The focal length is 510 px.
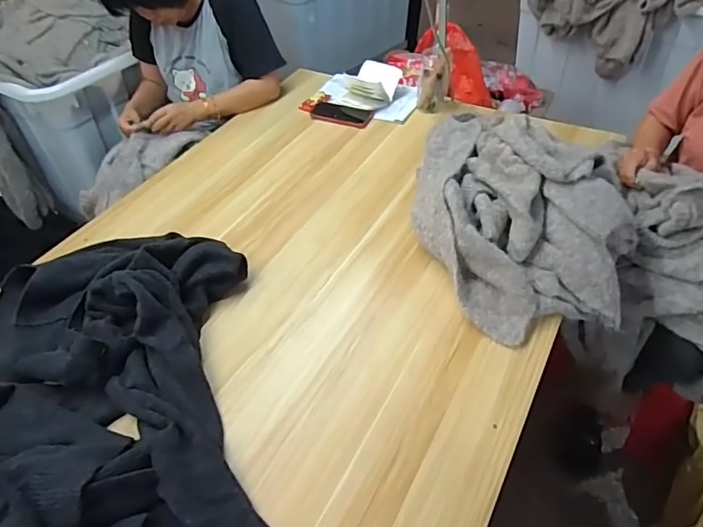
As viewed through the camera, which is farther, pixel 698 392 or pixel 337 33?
pixel 337 33

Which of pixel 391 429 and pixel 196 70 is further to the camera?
pixel 196 70

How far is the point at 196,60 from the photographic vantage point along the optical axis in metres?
1.434

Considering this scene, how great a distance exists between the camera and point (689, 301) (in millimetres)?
951

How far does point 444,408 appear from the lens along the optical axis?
0.776m

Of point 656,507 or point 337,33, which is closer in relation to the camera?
point 656,507

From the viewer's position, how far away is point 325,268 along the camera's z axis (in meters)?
1.003

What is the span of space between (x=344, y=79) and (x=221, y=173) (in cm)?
48.2

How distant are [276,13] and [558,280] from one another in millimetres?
1897

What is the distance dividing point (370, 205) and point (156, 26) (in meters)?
0.816

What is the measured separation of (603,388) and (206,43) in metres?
1.353

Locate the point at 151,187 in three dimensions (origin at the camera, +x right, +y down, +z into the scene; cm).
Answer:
(-48.4, -18.5, 122.9)

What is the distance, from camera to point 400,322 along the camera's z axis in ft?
2.946

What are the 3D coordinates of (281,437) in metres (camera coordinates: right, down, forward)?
(-0.105, 0.261, 0.757)

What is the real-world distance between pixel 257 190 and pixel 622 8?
1.438 metres

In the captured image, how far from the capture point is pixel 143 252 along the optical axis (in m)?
0.898

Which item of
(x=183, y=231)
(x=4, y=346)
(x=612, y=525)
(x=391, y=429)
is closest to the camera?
(x=391, y=429)

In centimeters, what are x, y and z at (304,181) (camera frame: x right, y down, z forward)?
(-11.3, -19.7, 121.1)

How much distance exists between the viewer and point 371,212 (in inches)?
43.62

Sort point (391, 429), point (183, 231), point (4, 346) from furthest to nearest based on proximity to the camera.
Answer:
point (183, 231)
point (4, 346)
point (391, 429)

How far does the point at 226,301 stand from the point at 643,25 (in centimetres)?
165.2

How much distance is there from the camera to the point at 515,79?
5.538 ft

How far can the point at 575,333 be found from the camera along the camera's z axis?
1.173 m
